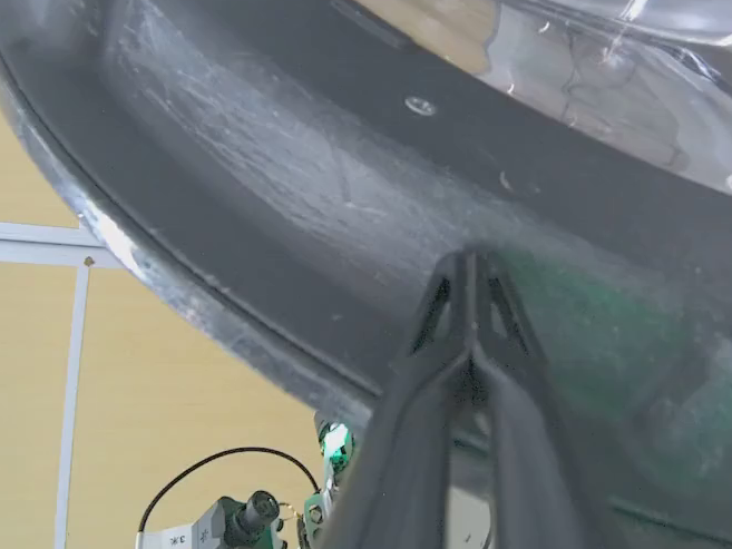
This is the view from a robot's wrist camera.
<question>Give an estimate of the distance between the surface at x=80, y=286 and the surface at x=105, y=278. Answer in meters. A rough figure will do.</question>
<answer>0.04 m.</answer>
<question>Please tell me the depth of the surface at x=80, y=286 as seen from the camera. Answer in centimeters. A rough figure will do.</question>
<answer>106 cm.</answer>
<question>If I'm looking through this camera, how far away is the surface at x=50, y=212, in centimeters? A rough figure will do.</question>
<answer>100 cm.</answer>
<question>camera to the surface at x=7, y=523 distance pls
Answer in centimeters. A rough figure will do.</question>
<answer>106 cm.</answer>
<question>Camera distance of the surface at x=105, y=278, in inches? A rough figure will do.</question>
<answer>42 in.</answer>
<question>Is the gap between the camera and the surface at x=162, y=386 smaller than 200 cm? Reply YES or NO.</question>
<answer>YES.</answer>
